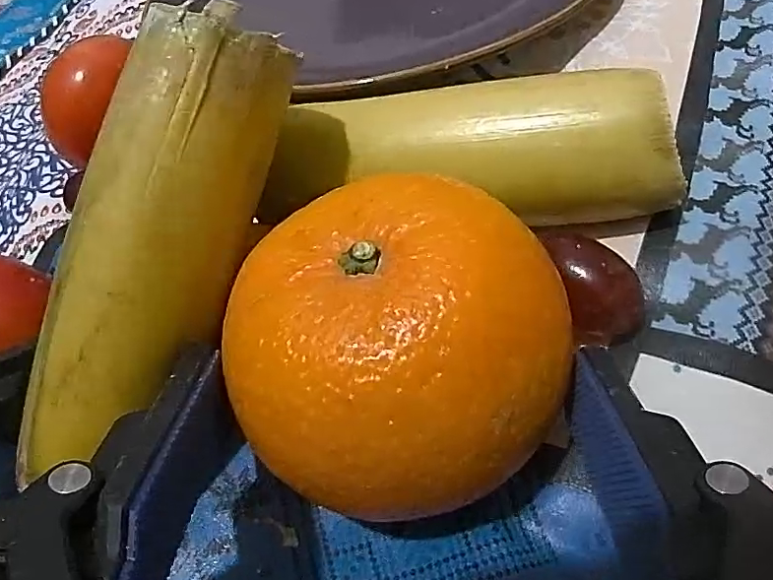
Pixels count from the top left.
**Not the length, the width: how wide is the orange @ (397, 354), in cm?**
5.7

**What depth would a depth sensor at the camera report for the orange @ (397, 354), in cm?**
8.4

